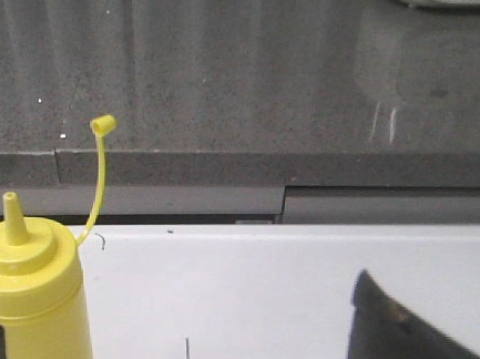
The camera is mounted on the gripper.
How close are the fingertips to the bottle at pixel <21, 266>, distance-wise in cm?
Answer:
17.8
